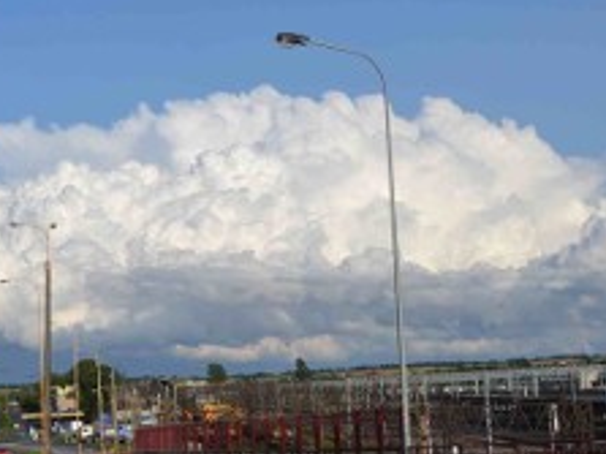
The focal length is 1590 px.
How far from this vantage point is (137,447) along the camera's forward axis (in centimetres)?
6830

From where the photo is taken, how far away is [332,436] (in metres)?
42.0

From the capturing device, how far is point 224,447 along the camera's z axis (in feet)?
183

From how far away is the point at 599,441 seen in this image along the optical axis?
31673 mm

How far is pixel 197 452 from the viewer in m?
59.0
